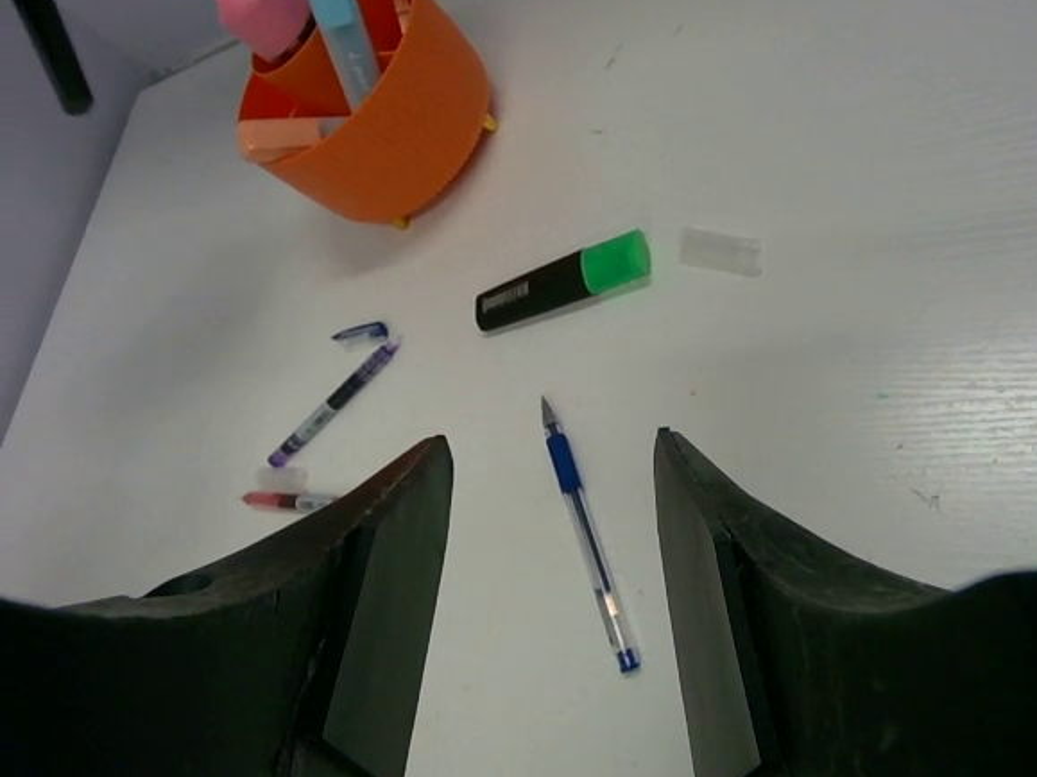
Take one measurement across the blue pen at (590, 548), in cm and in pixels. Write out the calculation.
True size ≈ 13.6 cm
Endpoints: (542, 400), (631, 672)
Size in pixels = √((631 - 542)² + (672 - 400)²) = 286 px
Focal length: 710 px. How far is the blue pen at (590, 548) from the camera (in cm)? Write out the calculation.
Distance from the camera = focal length · true size / size in pixels = 710 · 13.6 / 286 = 33.8 cm
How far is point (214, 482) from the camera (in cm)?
48.5
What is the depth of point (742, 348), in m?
0.324
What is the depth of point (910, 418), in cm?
27.7
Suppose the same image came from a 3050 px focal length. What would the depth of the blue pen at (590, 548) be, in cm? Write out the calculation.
Distance from the camera = focal length · true size / size in pixels = 3050 · 13.6 / 286 = 145.0 cm
